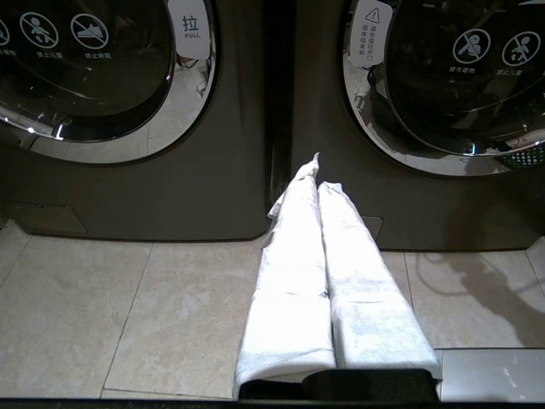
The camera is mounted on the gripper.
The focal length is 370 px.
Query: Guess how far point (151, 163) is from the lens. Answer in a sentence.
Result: It's about 79.0 cm away.
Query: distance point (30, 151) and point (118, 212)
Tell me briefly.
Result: About 22.3 cm, straight-line.
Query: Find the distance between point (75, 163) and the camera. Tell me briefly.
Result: About 78.7 cm from the camera.
